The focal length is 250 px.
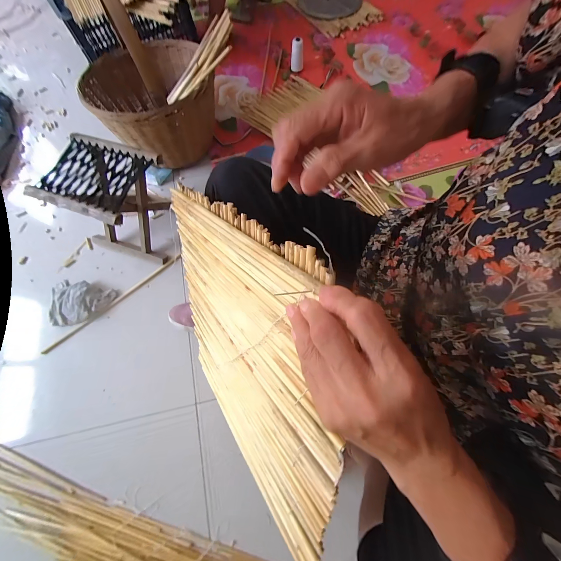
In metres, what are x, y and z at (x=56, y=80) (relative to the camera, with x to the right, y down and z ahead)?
(-0.992, -0.885, 1.085)

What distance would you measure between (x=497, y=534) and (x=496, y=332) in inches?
4.89

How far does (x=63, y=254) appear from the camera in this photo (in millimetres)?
821

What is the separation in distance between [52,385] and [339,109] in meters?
0.963

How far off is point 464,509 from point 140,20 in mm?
1398

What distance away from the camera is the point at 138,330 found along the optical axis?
757mm

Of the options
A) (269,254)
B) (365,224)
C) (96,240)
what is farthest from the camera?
(96,240)

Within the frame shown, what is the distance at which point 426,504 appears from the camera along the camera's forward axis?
166mm

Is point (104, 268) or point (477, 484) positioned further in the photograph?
point (104, 268)

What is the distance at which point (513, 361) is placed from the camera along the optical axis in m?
0.174

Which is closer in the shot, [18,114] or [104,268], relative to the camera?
[104,268]

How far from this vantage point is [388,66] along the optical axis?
1120 mm

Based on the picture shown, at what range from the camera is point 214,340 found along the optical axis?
0.488 metres

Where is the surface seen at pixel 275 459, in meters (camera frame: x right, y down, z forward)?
(-0.007, 0.263, 0.359)

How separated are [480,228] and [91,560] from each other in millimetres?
977

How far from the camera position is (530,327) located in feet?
0.538

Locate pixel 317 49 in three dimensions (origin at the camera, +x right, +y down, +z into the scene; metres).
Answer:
(0.175, -1.097, 1.165)

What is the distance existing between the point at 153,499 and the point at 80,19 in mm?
1411

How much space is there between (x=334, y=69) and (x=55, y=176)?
1164 mm

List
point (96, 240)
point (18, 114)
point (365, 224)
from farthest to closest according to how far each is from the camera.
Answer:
point (18, 114) → point (96, 240) → point (365, 224)

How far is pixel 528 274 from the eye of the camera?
16.9 cm

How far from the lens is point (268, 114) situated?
37.70 inches

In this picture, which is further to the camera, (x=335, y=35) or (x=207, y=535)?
(x=335, y=35)
